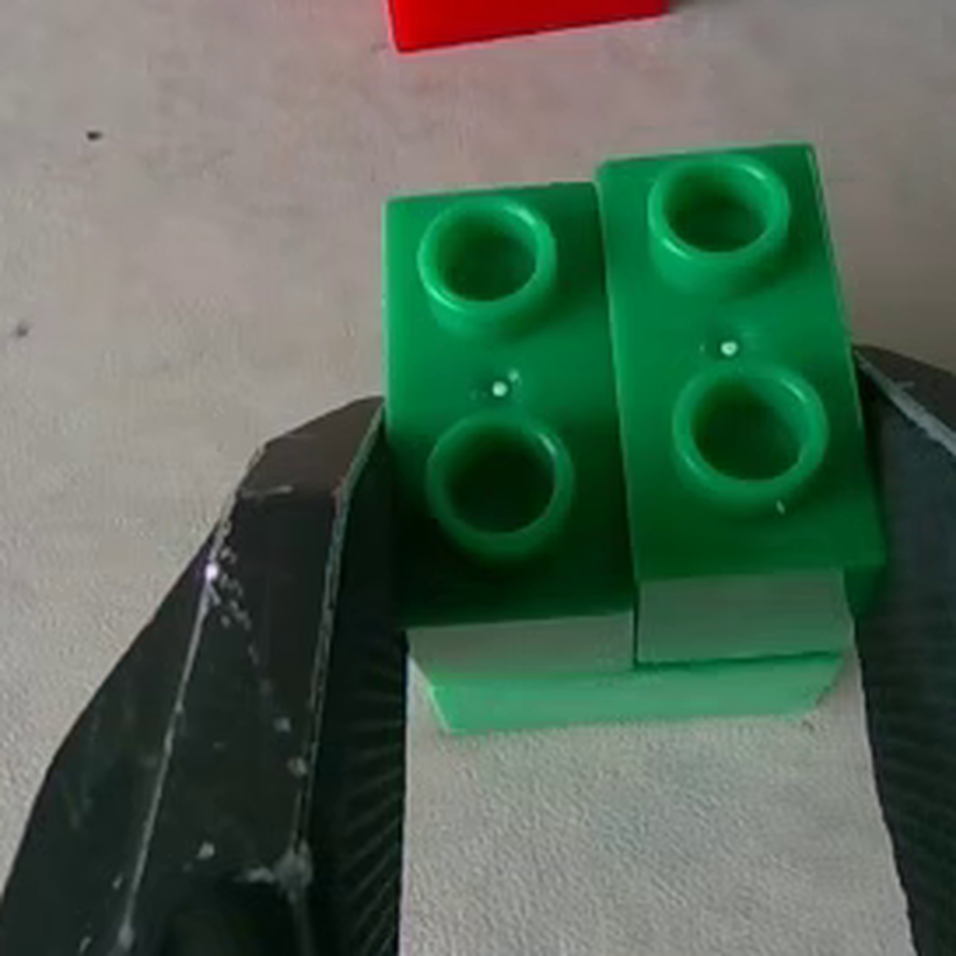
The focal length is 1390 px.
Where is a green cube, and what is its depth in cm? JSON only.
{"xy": [754, 516], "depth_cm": 9.1}
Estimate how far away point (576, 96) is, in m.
0.15
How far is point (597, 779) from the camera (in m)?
0.11
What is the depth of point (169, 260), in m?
0.14
